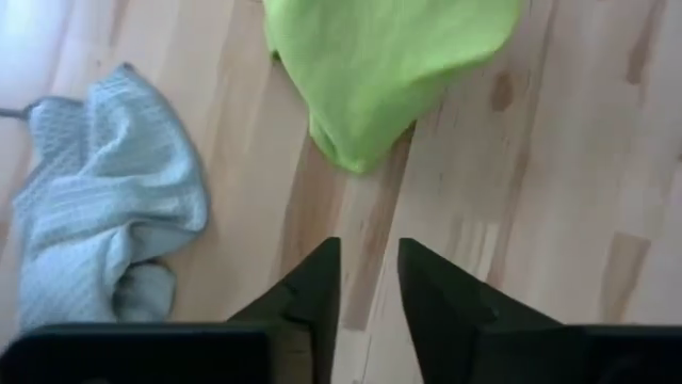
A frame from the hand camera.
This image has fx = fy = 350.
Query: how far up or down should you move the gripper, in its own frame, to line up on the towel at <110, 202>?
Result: 36 mm down.
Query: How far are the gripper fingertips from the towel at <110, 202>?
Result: 233 mm.
